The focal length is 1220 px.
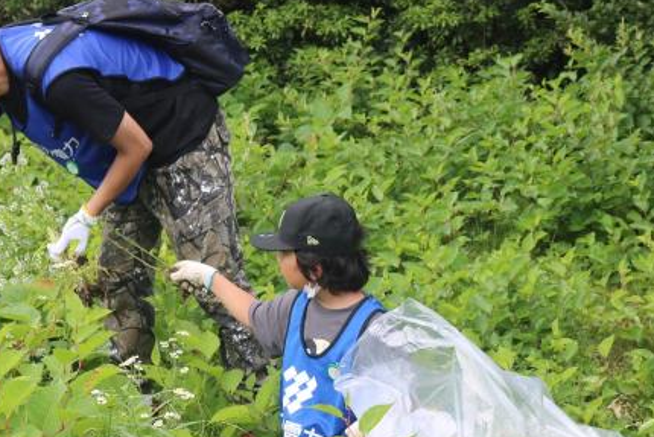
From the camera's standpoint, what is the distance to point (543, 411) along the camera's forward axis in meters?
3.28

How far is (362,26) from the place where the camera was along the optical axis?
342 inches

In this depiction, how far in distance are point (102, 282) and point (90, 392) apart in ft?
4.79

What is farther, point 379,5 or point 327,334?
point 379,5

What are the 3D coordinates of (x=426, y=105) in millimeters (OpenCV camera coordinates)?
(623, -704, 7644)

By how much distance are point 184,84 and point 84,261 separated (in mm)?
722

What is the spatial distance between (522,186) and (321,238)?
3.01 metres

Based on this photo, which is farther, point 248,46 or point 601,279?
point 248,46

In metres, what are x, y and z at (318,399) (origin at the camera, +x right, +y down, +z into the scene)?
(-0.02, 0.50, 3.34)

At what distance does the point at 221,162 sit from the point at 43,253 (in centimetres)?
67

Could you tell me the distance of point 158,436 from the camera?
302 centimetres

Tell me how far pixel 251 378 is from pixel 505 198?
272cm

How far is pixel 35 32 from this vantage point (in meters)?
3.83

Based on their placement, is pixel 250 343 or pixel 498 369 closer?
pixel 498 369

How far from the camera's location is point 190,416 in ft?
12.7

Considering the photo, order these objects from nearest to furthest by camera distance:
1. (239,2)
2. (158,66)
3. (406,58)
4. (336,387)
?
(336,387) < (158,66) < (406,58) < (239,2)

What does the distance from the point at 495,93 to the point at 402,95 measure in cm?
60

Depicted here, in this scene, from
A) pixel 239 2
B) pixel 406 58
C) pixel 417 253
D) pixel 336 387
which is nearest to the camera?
pixel 336 387

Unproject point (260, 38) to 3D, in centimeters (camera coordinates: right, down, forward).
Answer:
(-46, -124, 841)

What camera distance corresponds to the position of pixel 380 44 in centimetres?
870

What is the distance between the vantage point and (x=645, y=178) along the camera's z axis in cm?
628

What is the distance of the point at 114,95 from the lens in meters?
3.90

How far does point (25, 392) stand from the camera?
2.52m
